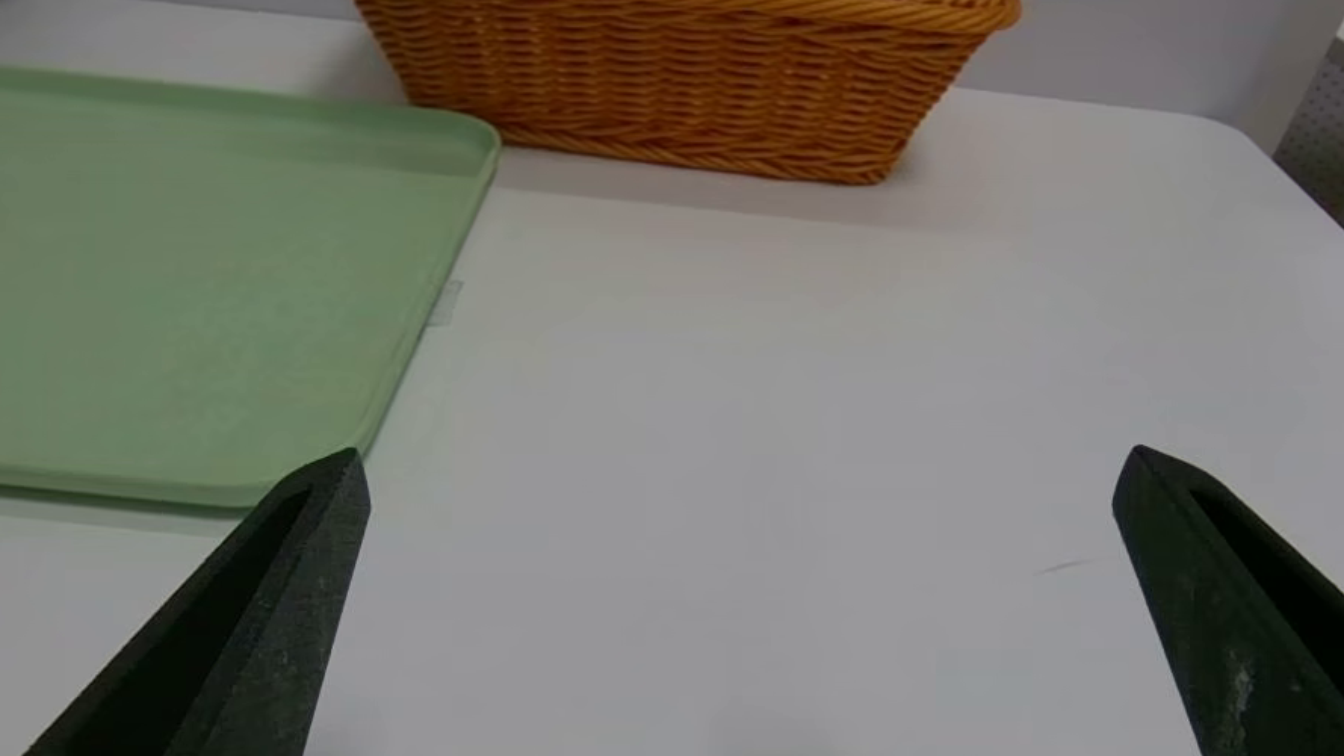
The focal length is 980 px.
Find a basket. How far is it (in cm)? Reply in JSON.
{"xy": [737, 71], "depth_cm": 40.9}
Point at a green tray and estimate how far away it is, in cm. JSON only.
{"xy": [71, 283], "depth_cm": 33.0}
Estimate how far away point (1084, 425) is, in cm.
32.6
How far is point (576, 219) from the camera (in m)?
0.40
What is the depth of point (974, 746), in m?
0.23
